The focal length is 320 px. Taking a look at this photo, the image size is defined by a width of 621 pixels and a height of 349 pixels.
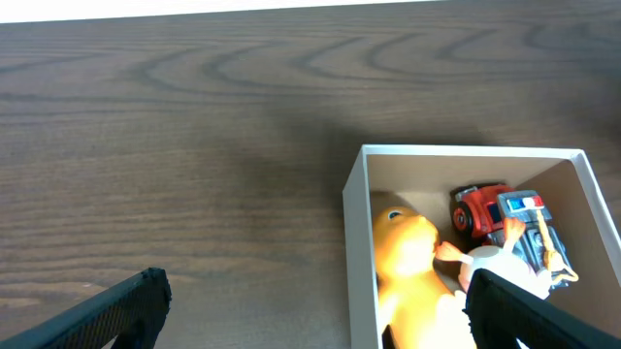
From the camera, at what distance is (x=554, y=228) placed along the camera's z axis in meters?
0.272

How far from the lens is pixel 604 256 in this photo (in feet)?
0.765

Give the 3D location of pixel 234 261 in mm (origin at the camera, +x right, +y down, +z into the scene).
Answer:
(-76, 83, 304)

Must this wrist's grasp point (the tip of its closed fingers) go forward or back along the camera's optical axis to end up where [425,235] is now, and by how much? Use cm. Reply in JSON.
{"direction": "forward", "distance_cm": 15.0}

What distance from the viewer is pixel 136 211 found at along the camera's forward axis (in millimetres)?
318

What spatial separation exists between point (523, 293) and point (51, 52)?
0.525 meters

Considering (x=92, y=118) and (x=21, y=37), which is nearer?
(x=92, y=118)

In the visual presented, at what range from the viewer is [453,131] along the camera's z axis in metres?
0.380

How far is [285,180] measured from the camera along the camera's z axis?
0.341 m

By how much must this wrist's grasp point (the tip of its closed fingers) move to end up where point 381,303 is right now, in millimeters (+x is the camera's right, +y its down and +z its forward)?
(53, 63, 141)

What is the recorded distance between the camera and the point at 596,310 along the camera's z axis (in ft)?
0.776

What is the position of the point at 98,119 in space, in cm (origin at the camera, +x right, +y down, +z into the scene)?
(-24.5, -6.3, 35.7)

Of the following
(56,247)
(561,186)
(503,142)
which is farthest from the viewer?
(503,142)

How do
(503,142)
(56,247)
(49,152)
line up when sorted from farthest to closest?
(503,142)
(49,152)
(56,247)

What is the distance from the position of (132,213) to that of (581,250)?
1.324ft

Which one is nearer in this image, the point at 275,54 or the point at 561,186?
the point at 561,186

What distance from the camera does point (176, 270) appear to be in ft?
0.974

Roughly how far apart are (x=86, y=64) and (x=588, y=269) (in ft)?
1.833

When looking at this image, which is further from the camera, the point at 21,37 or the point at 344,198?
the point at 21,37

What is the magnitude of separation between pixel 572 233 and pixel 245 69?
1.245 feet

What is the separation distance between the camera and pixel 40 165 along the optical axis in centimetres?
33.1

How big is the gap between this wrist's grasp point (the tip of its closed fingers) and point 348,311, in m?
0.220

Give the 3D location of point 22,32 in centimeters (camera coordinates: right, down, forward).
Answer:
(-37.2, -18.3, 40.1)

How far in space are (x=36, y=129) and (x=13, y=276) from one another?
0.527ft

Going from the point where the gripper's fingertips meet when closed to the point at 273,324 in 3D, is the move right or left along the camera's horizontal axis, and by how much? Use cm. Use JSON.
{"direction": "left", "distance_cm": 3.5}

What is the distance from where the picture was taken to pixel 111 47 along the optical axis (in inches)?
15.79

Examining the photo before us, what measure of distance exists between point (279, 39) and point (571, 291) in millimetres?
415
